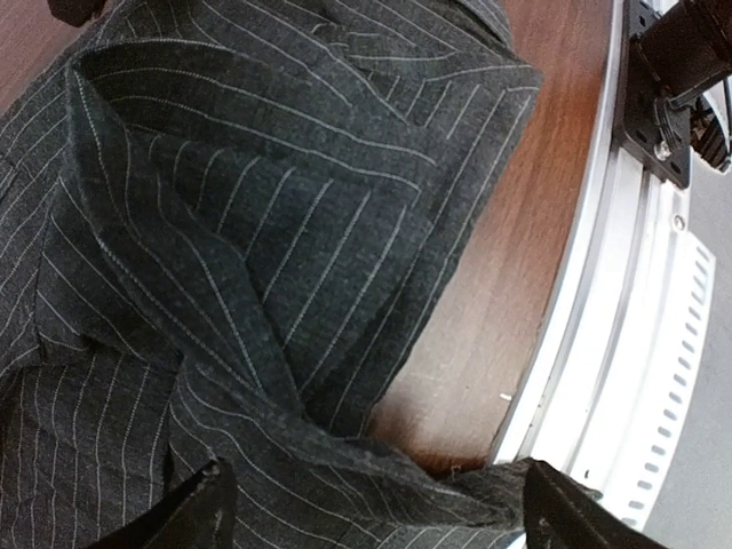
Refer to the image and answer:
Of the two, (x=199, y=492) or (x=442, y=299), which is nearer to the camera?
(x=199, y=492)

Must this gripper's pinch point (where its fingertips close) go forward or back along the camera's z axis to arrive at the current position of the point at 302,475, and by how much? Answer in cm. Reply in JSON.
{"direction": "forward", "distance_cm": 3.0}

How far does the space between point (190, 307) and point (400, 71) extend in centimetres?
13.2

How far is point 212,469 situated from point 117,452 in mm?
68

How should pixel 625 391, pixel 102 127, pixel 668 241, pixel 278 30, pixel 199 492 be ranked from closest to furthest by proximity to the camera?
pixel 199 492 → pixel 102 127 → pixel 278 30 → pixel 625 391 → pixel 668 241

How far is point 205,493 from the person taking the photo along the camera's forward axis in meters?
0.07

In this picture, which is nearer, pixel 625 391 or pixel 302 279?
pixel 302 279

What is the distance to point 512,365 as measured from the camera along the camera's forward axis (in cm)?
16.3

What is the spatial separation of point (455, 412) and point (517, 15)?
0.24 m

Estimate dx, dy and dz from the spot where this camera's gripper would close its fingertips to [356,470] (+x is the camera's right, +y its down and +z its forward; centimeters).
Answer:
(-0.8, 1.0, 2.9)

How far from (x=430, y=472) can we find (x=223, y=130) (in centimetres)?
16.5

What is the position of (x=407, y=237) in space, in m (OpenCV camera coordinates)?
(0.012, -0.019, 0.147)

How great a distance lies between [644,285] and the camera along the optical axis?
0.18 metres

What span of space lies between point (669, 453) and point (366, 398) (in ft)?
0.64

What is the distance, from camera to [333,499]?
0.400 feet

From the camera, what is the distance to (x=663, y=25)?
169mm

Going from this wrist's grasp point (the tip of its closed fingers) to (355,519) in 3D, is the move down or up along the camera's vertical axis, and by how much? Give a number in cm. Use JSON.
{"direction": "down", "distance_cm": 3.2}

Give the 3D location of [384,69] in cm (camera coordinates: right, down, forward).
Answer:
(0.4, -9.7, 15.4)

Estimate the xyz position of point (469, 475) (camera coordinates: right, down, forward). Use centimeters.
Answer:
(4.0, 8.1, 14.9)

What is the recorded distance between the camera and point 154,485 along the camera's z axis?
12.0 cm

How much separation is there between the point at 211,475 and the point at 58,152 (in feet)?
0.51

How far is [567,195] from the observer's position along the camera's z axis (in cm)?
18.2

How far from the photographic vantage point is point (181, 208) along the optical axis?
12.8 cm

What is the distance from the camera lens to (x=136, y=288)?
0.375 ft

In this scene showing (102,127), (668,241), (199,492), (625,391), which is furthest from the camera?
(668,241)

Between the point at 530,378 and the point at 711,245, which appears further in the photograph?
the point at 711,245

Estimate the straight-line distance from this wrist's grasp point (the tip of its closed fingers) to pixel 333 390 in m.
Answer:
0.05
